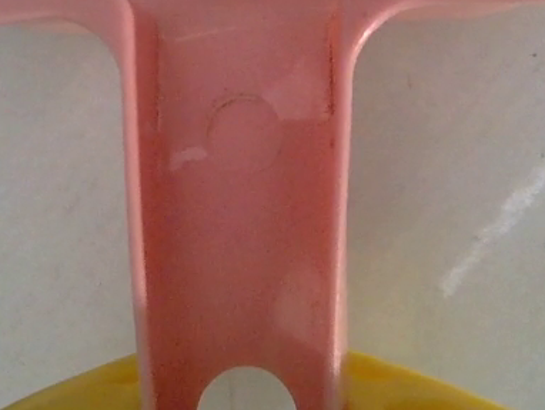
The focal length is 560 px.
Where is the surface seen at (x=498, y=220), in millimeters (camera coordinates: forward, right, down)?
(102, 40, 3)

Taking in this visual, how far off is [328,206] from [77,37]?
0.191ft

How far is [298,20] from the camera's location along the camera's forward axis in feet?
0.231

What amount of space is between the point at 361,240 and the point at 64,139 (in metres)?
0.058

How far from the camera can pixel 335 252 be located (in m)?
0.072

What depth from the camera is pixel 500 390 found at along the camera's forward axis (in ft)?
0.360

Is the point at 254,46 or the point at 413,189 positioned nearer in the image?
the point at 254,46

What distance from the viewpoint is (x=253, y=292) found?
76mm

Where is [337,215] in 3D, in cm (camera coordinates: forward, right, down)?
(7.1, 0.8, 0.1)

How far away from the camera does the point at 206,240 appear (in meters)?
0.075

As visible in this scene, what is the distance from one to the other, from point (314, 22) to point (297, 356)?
4.4cm

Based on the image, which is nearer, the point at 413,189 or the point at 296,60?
the point at 296,60

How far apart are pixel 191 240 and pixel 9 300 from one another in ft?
0.187

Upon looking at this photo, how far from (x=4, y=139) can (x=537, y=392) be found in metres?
0.111

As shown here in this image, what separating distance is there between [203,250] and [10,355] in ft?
0.207

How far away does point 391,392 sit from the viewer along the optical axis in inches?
3.15

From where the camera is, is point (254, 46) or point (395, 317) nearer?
point (254, 46)

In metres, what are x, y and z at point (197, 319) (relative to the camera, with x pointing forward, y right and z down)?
(0.076, -0.010, 0.015)

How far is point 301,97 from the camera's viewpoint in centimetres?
7.1

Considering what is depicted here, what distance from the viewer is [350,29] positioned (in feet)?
0.208

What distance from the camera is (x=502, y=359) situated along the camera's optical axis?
0.108 m
